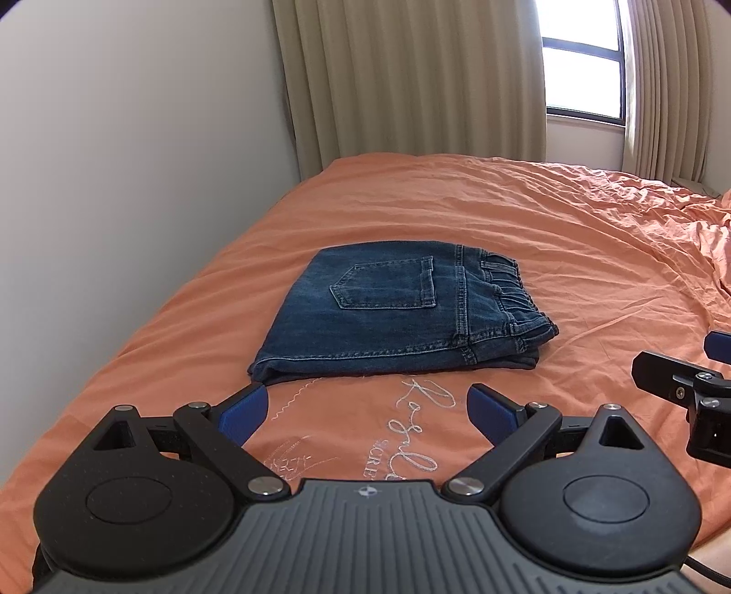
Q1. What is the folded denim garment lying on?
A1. It is lying on the bed with the orange cover.

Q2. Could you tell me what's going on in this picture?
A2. A robot gripper reaches over a bed with a wrinkled orange cover, where a folded piece of dark blue denim clothing is lying. Behind the bed are long beige curtains and a bright window, with a plain pale wall on the left.

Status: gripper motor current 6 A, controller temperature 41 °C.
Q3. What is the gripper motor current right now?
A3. The gripper motor current is 6 A.

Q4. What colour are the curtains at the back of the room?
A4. The curtains are beige.

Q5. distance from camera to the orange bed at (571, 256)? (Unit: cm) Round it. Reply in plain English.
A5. Roughly 53 cm from the viewpoint.

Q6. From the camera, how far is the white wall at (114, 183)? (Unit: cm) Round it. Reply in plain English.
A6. Estimated at 70 cm.

